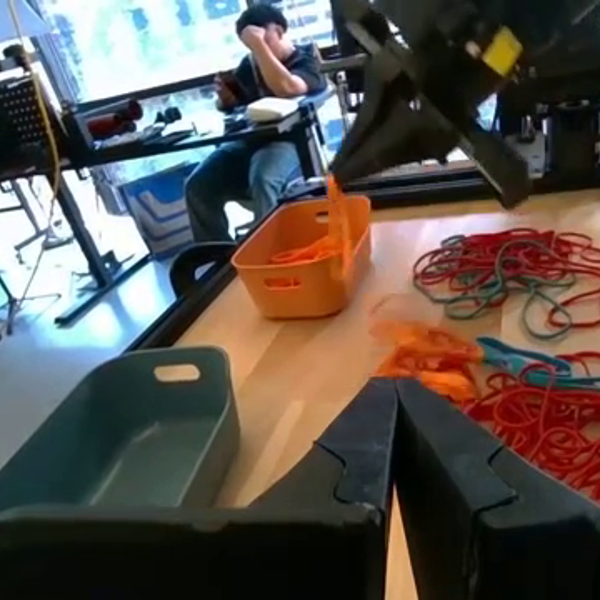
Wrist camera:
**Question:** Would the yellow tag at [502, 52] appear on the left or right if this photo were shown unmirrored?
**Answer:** right

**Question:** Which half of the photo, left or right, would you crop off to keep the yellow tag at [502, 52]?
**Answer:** left

